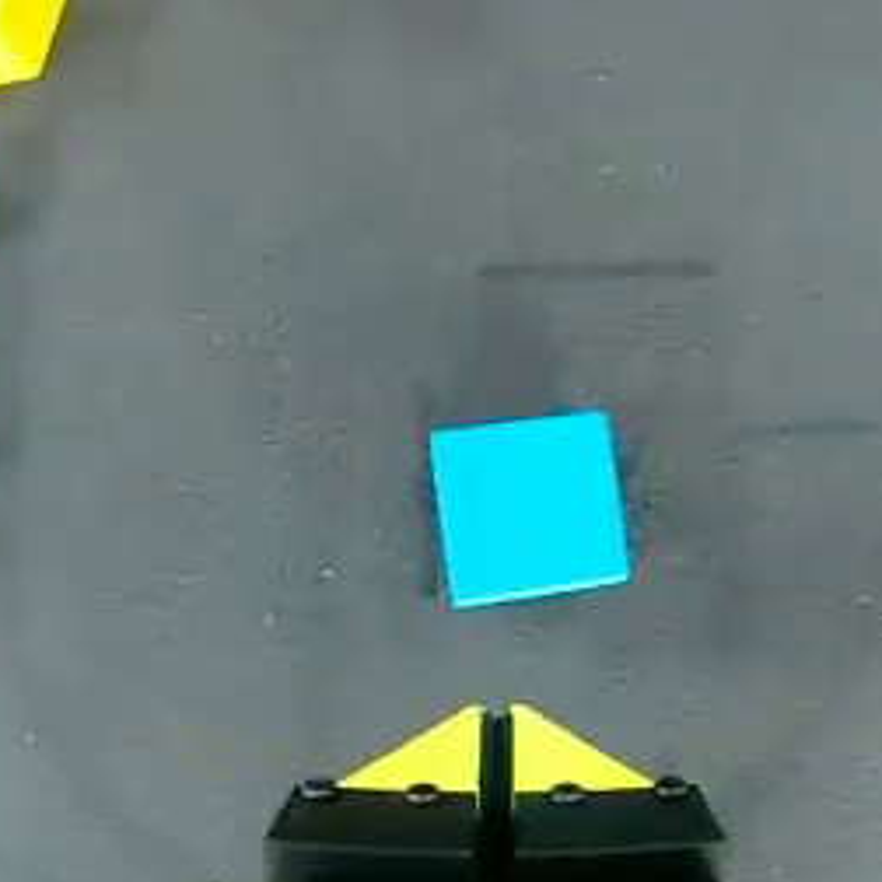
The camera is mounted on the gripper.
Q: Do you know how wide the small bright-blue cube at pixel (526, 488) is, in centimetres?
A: Approximately 3.1 centimetres.
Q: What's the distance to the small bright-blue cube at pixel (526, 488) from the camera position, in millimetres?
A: Approximately 123 millimetres.
